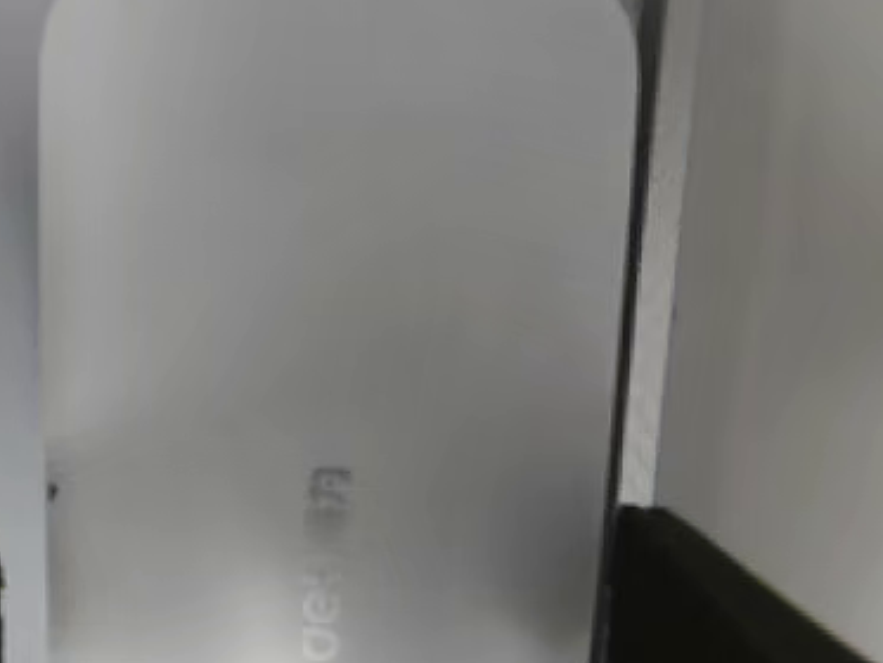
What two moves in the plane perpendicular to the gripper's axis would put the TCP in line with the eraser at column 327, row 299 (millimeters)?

right by 4 millimetres, up by 26 millimetres

